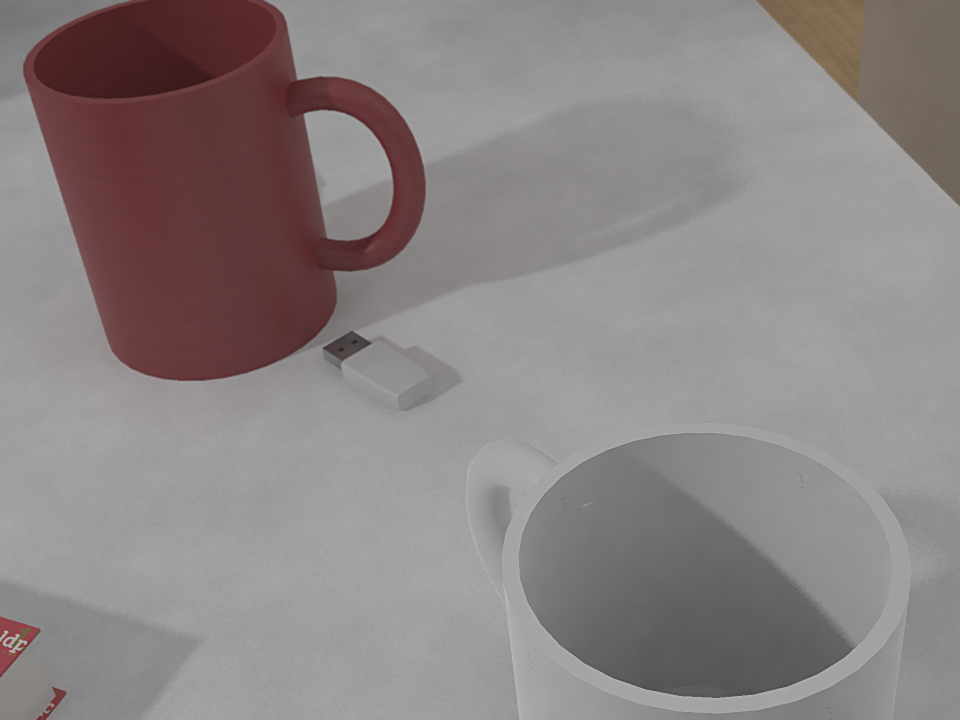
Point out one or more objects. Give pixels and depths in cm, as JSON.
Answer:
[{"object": "mug", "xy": [205, 181], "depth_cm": 38.7}]

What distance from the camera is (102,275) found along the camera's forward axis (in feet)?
1.357

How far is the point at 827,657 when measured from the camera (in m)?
0.280

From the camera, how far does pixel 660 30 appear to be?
1.968 feet

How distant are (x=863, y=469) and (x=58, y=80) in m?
0.260

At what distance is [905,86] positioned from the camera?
84.0 centimetres

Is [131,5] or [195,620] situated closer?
[195,620]

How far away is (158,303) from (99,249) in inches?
0.91

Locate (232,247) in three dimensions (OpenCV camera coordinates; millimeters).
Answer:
(-72, -33, 402)

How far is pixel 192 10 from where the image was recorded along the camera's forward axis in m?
0.431

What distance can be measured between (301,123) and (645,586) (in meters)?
0.193

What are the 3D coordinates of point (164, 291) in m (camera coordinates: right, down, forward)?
(-0.093, -0.020, 0.407)

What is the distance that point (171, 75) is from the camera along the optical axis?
44.3cm

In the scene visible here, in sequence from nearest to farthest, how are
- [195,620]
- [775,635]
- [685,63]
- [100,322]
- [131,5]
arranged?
[775,635] < [195,620] < [131,5] < [100,322] < [685,63]

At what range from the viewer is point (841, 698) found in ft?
0.715

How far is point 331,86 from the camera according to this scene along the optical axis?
395 millimetres

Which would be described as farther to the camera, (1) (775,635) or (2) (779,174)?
(2) (779,174)

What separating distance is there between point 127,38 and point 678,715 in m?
0.303
